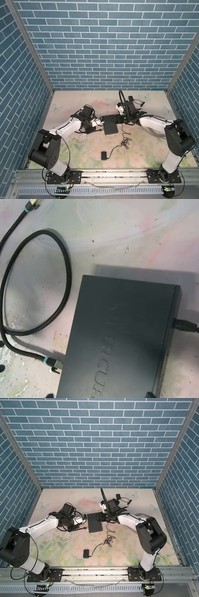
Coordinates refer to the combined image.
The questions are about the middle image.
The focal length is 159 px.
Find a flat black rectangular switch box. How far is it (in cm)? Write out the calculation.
Position in the image: (117, 338)
Opposite edges: (66, 351), (162, 372)
Size in the image = √((162 − 66)² + (372 − 351)²) = 98 px
True size ≈ 10.2 cm
Depth = focal length × true size ÷ size in the image = 159 × 10.2 ÷ 98 = 16.5 cm
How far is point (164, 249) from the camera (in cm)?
16.4
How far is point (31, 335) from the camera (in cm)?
25.9
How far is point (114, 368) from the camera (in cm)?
15.0
